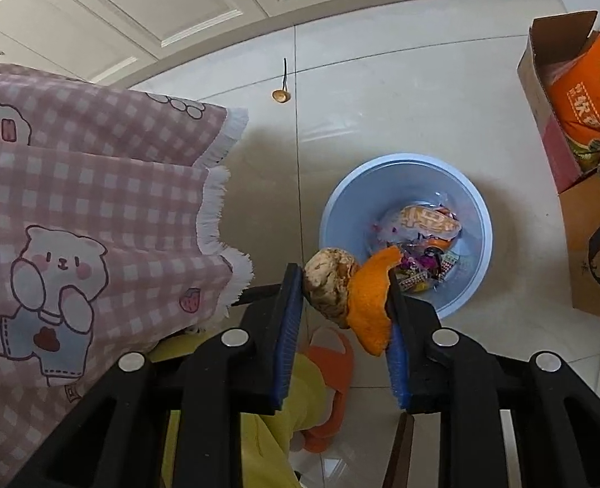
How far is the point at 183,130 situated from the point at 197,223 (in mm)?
104

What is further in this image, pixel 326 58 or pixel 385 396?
pixel 326 58

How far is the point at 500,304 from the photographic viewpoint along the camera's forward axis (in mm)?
625

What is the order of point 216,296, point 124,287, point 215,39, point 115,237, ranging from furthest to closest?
1. point 215,39
2. point 216,296
3. point 115,237
4. point 124,287

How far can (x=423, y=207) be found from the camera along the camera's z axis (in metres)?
0.64

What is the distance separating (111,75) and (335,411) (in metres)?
1.23

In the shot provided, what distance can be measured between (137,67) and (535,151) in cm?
120.2

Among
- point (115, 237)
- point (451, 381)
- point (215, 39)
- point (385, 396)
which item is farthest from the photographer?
point (215, 39)

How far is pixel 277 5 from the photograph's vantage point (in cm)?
73.0

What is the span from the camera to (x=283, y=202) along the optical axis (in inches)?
32.33

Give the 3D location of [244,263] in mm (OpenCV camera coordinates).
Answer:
(-55, 20, 341)

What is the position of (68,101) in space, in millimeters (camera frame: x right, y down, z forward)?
(-219, -117, 247)

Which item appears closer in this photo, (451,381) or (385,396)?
(451,381)

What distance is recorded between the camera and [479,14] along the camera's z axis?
63.7 cm

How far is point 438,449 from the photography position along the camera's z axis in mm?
646

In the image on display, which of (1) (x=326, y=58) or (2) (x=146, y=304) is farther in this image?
(1) (x=326, y=58)

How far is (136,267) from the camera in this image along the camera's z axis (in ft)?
0.80

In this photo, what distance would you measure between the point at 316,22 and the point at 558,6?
0.69m

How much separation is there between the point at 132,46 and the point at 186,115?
77.5cm

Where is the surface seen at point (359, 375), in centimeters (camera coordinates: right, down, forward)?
(12.5, 29.8, 72.7)

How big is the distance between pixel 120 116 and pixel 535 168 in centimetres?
74.9

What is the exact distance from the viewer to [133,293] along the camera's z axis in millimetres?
248

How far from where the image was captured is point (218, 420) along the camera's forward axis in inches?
2.39
